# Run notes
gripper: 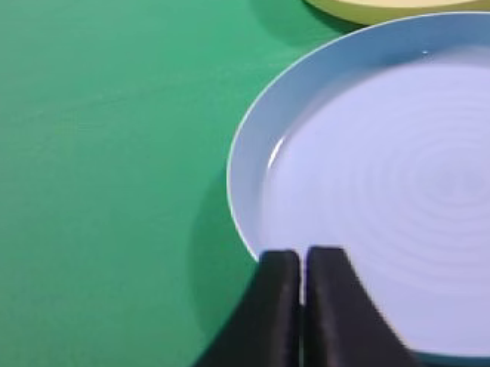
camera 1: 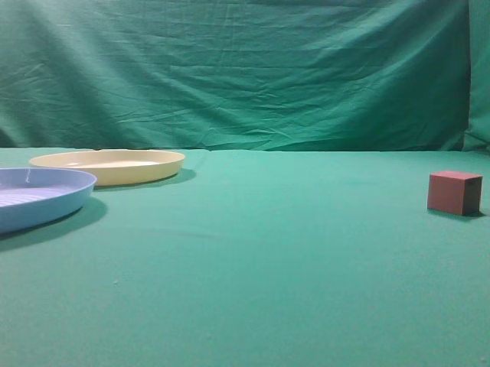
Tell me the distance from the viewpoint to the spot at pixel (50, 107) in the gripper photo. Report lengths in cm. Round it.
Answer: Approximately 41cm
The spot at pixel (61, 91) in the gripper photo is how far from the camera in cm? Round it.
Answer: Approximately 42cm
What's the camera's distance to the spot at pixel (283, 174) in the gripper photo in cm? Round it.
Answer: Approximately 33cm
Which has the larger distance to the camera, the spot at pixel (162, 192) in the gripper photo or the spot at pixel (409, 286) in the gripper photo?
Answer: The spot at pixel (162, 192) in the gripper photo
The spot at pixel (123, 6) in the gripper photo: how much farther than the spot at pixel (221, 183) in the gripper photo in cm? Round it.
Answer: Approximately 14cm
